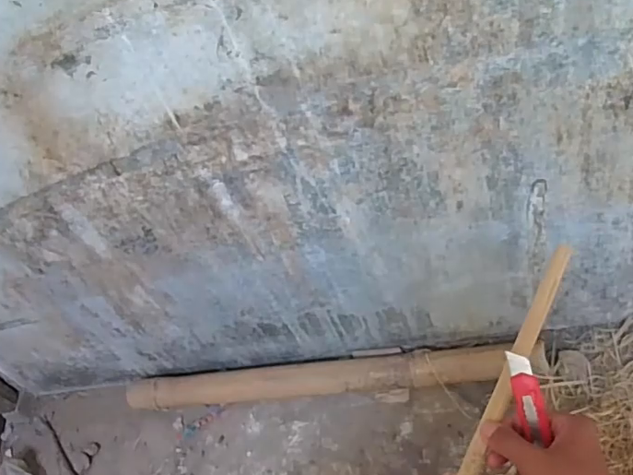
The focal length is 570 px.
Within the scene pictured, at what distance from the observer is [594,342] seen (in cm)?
92.5

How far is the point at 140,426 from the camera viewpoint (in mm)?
1118

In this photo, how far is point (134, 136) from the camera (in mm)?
698

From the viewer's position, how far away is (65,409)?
1.232m

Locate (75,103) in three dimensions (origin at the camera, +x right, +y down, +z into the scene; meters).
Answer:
(-0.299, -0.177, 0.652)

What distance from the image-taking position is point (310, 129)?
2.257 feet

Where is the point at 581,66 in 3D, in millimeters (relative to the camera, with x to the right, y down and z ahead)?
(289, -208, 581)

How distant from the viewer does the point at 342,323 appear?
3.304 feet

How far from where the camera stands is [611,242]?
2.597 ft

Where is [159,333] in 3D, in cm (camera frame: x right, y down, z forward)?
(-30.2, 17.2, 105.1)

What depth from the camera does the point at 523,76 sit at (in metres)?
0.604

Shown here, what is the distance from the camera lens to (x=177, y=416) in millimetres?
1110
